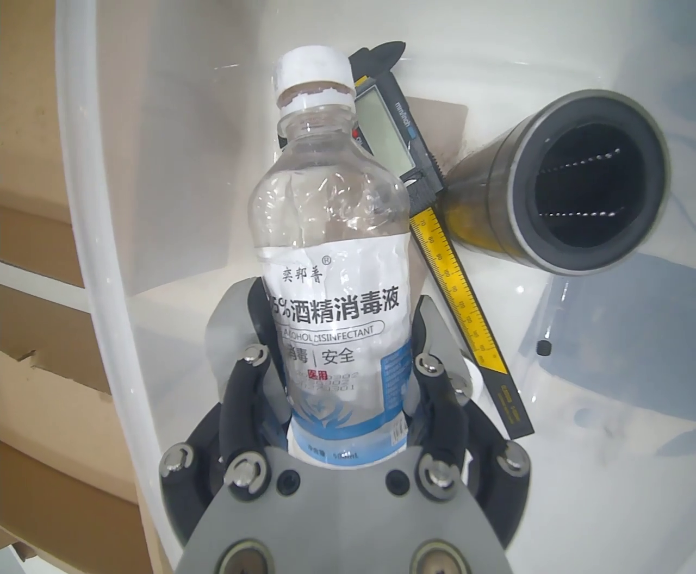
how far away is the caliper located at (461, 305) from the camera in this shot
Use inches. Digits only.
5.8
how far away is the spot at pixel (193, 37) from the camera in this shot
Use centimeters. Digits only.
12.7
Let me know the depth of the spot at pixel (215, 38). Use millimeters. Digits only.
127
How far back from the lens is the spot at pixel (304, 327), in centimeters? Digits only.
9.2
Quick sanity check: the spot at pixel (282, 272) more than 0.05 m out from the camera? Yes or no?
yes
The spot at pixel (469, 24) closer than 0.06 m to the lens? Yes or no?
no
